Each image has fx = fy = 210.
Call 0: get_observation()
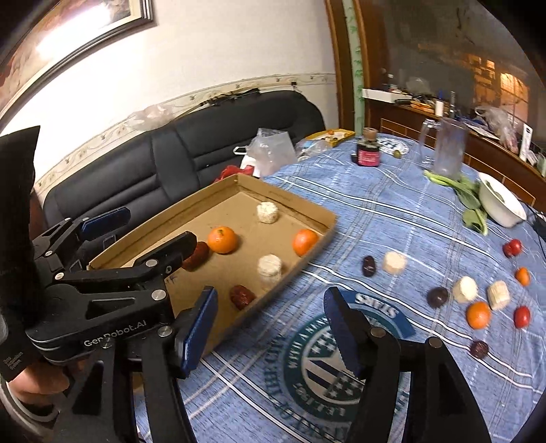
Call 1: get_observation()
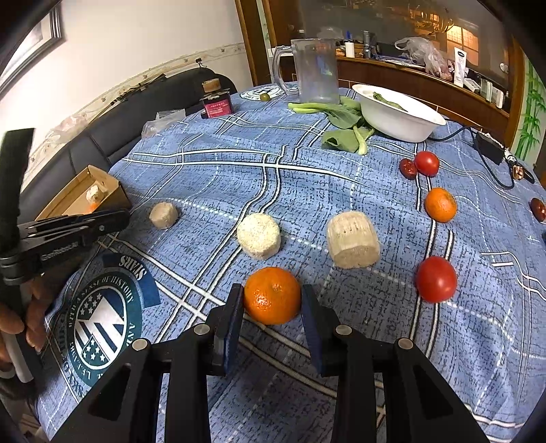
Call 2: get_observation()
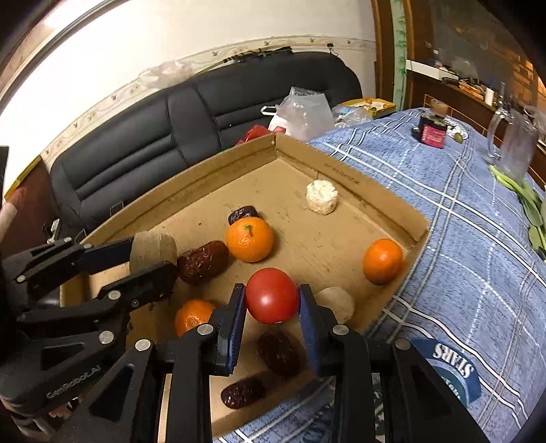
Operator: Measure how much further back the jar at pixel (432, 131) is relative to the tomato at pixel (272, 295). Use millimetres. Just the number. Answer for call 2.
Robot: 141
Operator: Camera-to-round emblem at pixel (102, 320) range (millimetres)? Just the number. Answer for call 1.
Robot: 133
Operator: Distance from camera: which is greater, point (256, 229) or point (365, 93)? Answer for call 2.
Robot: point (365, 93)
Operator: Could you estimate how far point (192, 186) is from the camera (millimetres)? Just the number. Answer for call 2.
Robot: 216
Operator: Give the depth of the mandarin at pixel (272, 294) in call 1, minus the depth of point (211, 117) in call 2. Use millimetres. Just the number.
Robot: -699
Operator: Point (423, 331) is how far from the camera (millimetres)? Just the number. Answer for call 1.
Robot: 98
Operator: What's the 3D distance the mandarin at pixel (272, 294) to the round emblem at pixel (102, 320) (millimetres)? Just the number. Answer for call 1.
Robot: 163
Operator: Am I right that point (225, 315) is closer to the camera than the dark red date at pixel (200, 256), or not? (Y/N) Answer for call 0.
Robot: Y.
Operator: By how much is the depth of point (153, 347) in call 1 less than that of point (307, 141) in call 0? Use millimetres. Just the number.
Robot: 965
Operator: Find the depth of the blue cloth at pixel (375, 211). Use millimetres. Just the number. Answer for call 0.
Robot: 303
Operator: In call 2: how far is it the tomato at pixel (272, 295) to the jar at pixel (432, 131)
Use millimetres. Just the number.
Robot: 378
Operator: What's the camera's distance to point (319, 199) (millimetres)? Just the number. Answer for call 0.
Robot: 352
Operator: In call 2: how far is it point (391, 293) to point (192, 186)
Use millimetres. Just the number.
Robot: 211
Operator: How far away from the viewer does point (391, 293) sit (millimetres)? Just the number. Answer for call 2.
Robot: 110
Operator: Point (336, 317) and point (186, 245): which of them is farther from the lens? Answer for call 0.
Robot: point (186, 245)
